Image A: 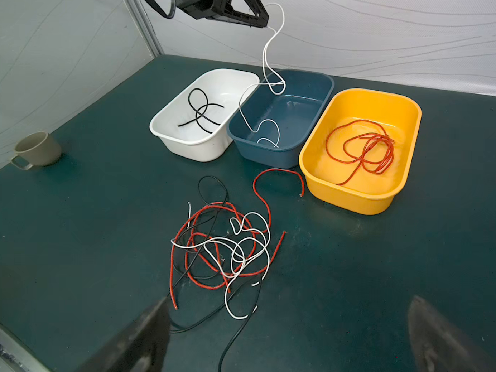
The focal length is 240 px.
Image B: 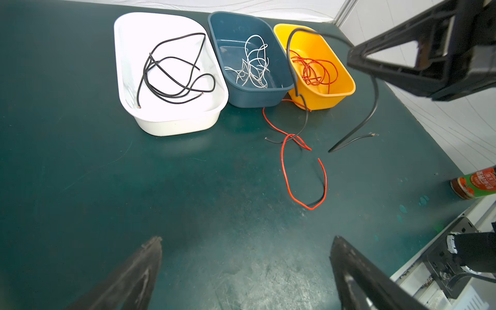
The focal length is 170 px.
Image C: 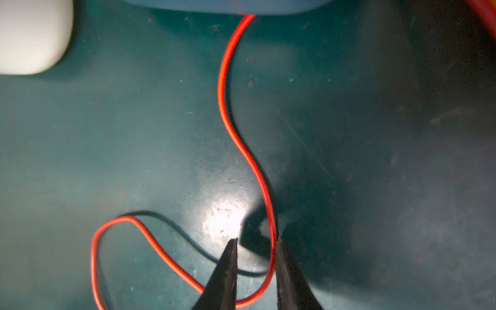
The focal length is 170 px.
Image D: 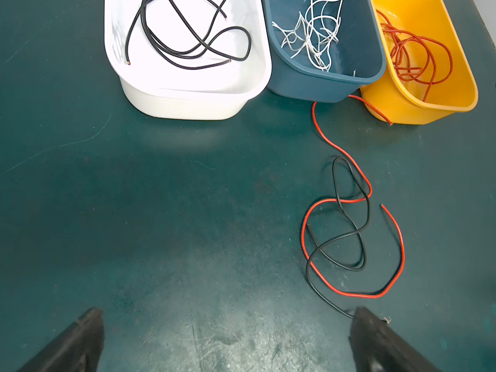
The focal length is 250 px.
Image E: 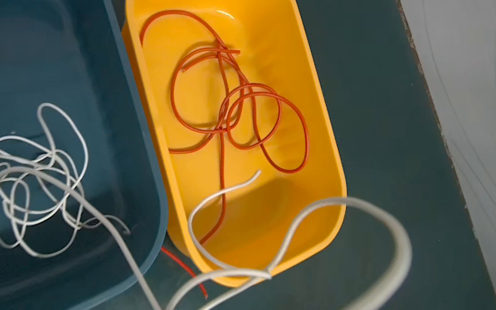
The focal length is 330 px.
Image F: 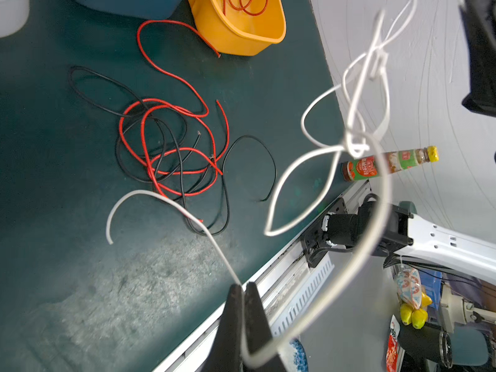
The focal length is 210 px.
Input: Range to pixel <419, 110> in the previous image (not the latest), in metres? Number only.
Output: 0.522
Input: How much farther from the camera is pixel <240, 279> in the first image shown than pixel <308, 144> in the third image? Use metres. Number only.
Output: 0.271
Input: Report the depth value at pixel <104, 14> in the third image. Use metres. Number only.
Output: 0.107
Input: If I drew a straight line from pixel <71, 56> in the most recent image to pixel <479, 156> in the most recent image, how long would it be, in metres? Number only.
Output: 0.783
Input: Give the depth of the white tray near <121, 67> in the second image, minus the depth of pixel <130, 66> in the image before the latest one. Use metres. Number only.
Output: 0.055
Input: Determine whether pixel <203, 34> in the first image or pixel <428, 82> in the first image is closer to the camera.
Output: pixel <428, 82> in the first image
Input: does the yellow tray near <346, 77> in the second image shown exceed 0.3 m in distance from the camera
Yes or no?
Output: Yes
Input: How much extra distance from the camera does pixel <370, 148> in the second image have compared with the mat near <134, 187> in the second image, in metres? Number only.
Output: 0.177
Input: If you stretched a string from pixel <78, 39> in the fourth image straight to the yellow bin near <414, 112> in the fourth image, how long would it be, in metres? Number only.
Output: 0.438
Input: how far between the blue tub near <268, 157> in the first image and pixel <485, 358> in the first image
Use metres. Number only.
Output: 0.387
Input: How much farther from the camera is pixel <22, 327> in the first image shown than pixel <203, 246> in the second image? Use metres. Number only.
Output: 0.154
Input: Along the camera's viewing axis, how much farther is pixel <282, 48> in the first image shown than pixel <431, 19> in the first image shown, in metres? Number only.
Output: 0.233
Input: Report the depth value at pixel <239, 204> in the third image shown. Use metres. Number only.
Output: 0.100
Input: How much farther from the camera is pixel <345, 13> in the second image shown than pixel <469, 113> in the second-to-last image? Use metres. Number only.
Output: 0.152
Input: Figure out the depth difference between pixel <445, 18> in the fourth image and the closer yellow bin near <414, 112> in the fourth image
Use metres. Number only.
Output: 0.061
